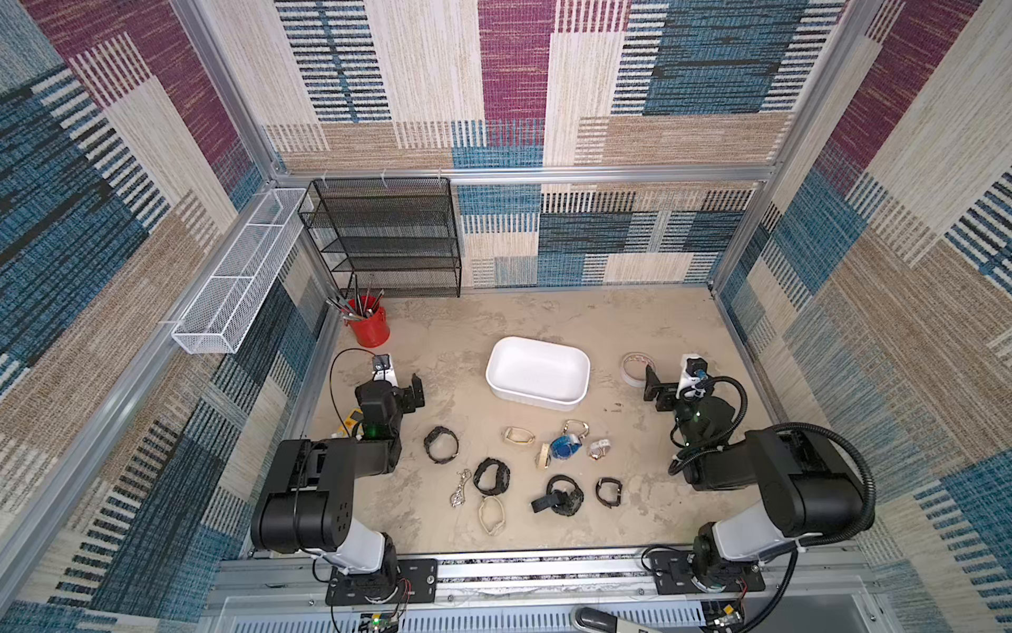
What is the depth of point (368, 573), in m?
0.637
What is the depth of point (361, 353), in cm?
79.1
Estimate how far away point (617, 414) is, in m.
0.974
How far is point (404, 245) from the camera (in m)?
1.136
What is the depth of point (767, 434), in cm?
52.7
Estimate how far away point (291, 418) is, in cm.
102.4
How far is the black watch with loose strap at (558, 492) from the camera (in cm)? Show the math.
Physical size ≈ 8.1 cm
Edges: (556, 512), (561, 473)
Apparent size = √((561 − 556)² + (512 − 473)²) = 39 px
Focal length ≈ 400 px
Distance from the camera = focal length × physical size ÷ apparent size = 400 × 8.1 ÷ 39 = 83.1 cm
